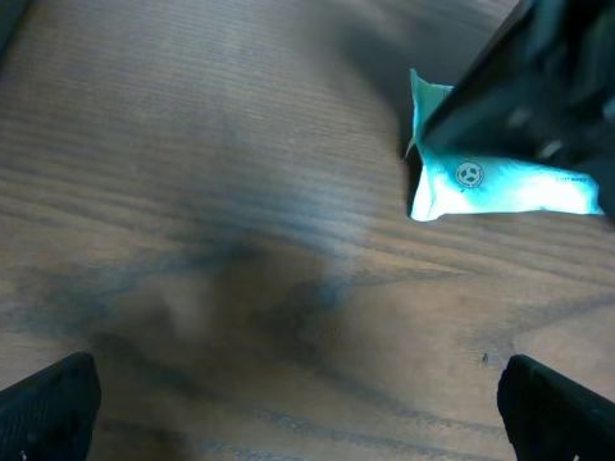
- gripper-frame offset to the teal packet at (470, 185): 8.8 cm to the right, then 0.1 cm up, then 12.7 cm forward.
